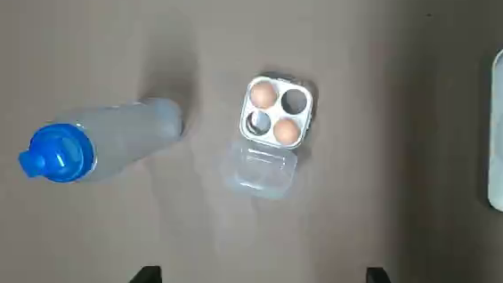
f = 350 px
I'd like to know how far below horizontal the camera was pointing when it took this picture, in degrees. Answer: 76°
